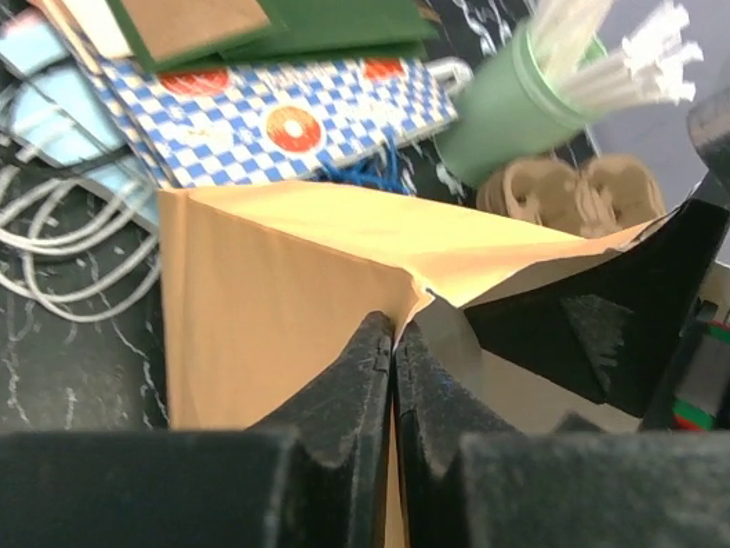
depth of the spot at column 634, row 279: 7 in
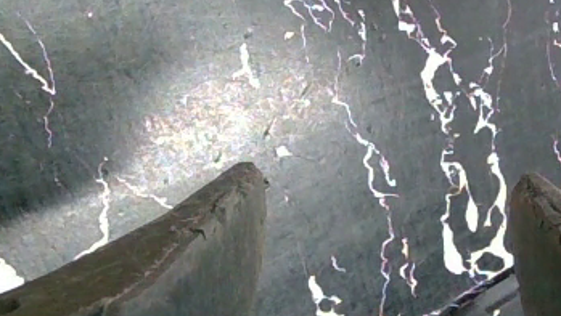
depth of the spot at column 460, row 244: 12 in
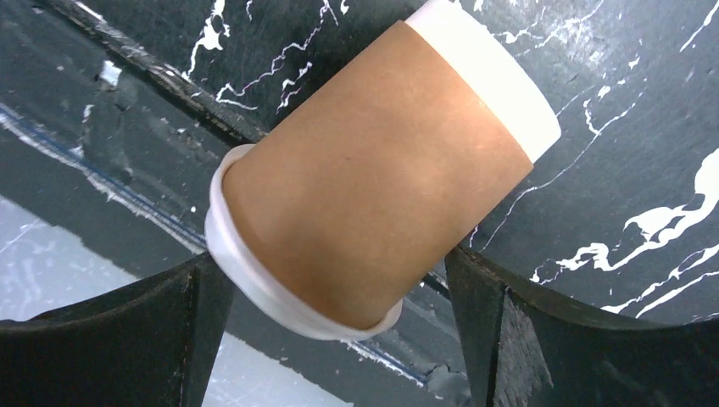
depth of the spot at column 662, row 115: 6 in
